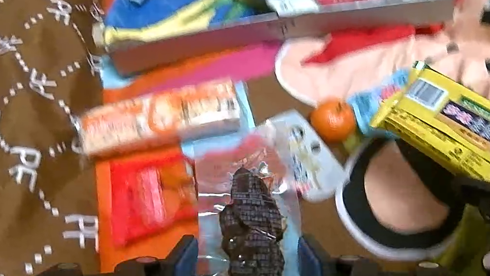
For my lab report, what is the width of the orange cracker pack, in cm? Reply in plain English.
=> 4.0cm
